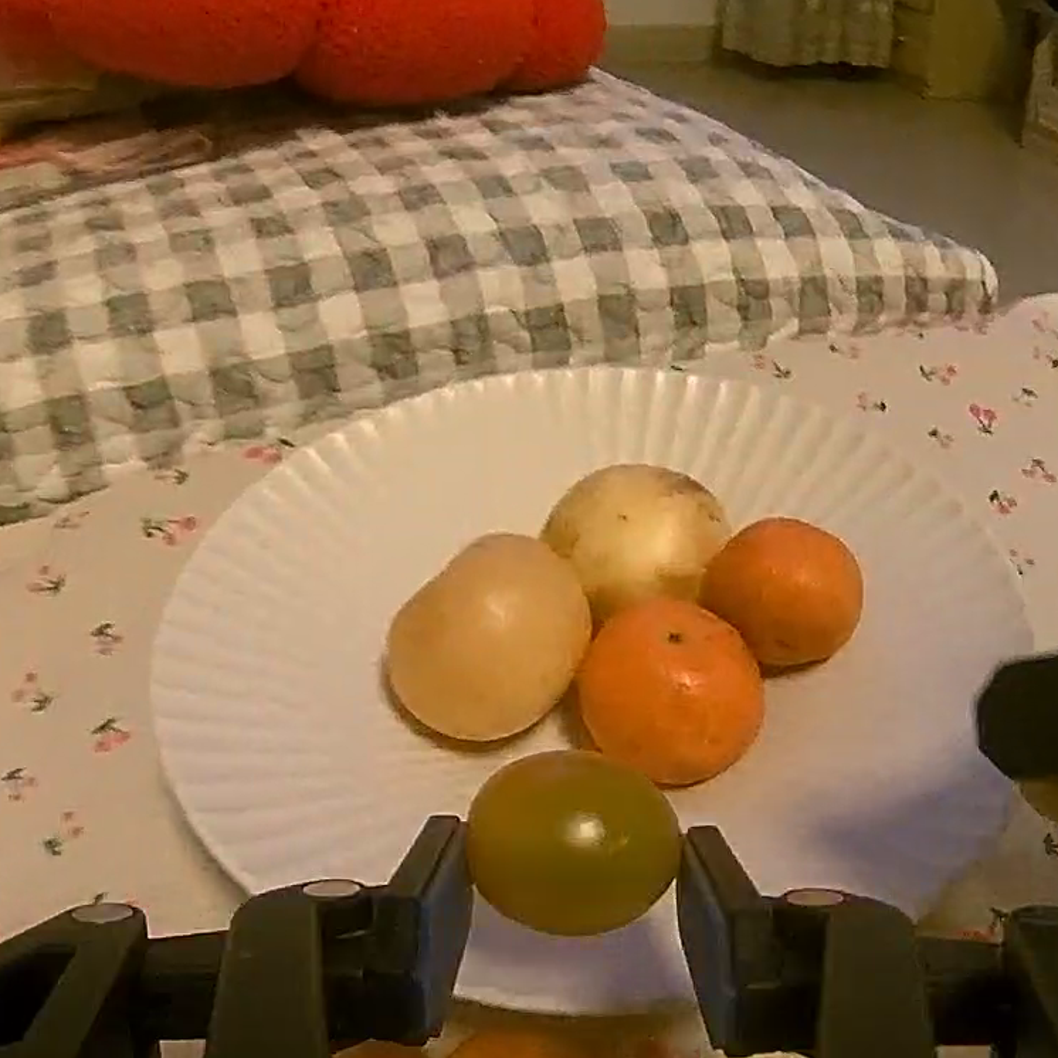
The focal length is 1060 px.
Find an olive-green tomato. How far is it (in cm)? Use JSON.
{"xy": [575, 840], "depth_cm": 14.0}
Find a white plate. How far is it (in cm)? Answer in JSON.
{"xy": [291, 758], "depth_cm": 22.8}
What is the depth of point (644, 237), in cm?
40.2
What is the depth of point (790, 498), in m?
0.296
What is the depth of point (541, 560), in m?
0.244
